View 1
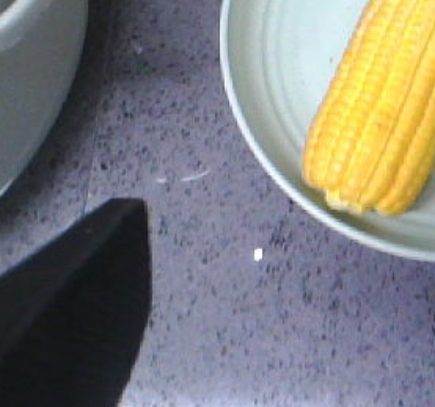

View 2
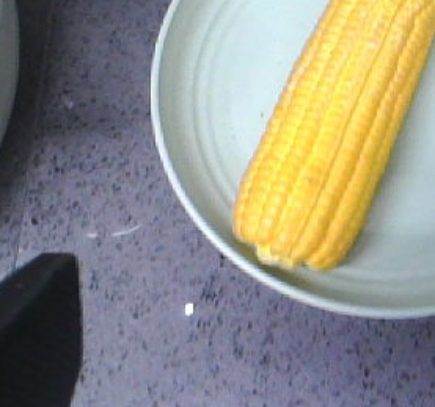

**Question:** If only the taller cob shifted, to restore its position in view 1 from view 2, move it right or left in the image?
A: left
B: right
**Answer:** B: right

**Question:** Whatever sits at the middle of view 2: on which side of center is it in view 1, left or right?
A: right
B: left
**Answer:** A: right

